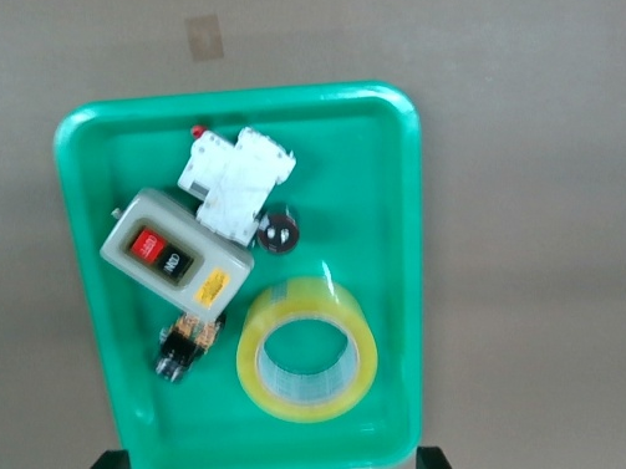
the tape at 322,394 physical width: 0.108 m.
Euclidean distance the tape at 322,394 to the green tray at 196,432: 0.134 m.
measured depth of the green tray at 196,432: 0.449 m.
